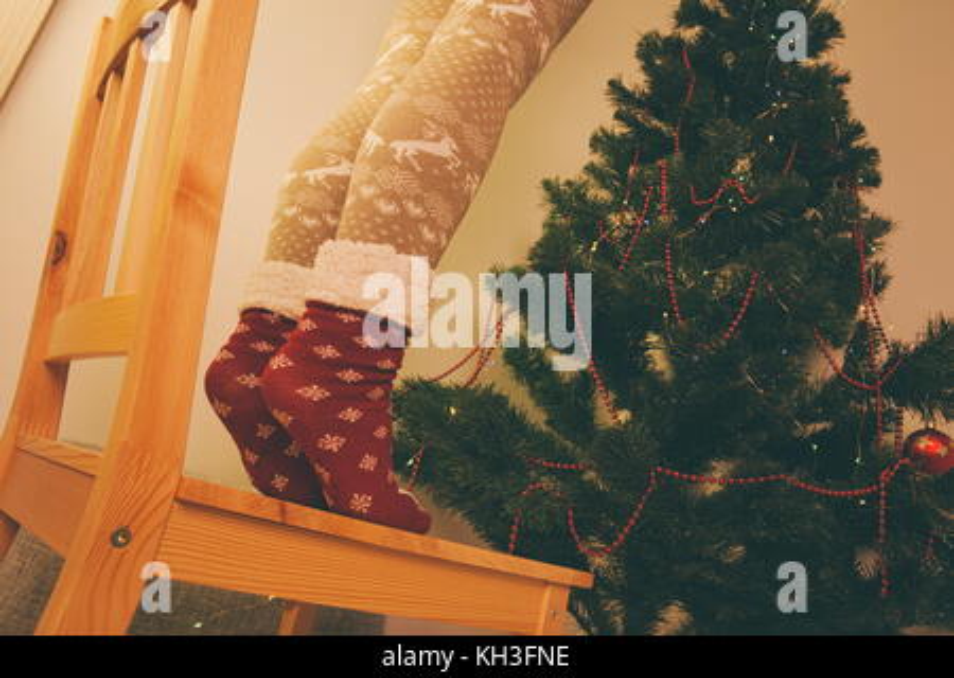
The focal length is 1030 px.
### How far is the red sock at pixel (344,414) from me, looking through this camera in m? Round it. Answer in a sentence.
The camera is 0.95 meters from the red sock at pixel (344,414).

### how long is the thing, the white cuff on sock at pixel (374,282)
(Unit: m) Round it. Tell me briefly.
Around 0.11 meters, longest side.

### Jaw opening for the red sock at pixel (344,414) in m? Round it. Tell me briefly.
Around 0.10 meters, I'd say.

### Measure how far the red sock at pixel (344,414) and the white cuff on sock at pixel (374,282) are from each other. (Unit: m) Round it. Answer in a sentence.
It's about 0.13 meters.

